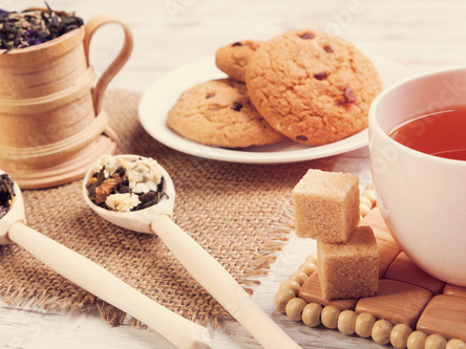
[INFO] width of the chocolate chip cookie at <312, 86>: 6.9 cm.
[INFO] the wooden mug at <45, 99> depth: 49.0 cm.
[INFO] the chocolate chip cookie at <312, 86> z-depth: 48.9 cm.
